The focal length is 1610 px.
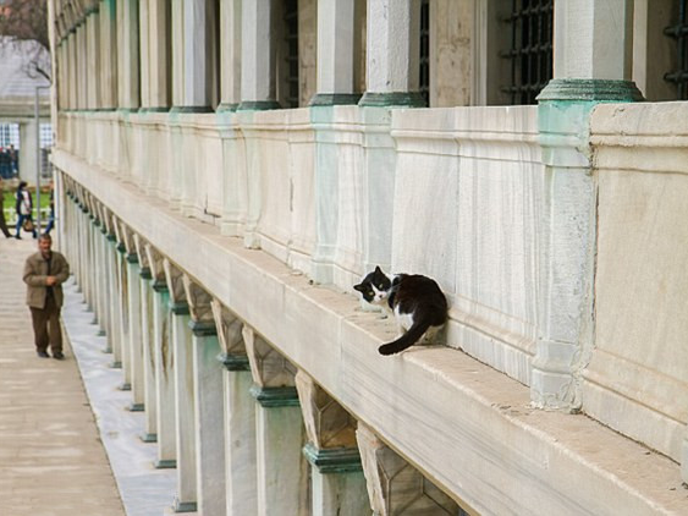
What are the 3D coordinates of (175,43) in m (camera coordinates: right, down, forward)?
(-1.66, -2.11, 15.85)

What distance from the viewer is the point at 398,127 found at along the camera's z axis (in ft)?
22.4

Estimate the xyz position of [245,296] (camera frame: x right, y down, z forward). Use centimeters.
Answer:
(-63, 25, 1027)

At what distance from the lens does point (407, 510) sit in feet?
23.8

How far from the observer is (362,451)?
727 cm

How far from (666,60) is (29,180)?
2605 inches

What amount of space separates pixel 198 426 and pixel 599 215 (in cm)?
956

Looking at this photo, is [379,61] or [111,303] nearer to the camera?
[379,61]

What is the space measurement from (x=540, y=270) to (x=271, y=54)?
653cm

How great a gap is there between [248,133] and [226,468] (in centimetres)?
265

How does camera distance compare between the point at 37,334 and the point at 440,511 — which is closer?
the point at 440,511

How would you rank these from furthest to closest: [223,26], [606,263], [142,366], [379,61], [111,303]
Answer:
1. [111,303]
2. [142,366]
3. [223,26]
4. [379,61]
5. [606,263]

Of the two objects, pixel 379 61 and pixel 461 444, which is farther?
pixel 379 61

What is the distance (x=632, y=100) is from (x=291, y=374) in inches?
248

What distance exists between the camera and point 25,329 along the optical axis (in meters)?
31.0

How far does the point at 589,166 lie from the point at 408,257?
7.32 ft

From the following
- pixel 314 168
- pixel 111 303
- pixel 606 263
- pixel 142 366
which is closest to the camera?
pixel 606 263

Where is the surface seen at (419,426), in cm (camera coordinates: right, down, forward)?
(27, 61, 580)

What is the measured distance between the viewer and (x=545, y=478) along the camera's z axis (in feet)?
14.5

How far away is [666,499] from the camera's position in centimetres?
374

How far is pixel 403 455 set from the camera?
20.1 feet

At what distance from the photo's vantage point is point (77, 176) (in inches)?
1206

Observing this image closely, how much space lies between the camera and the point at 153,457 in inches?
743
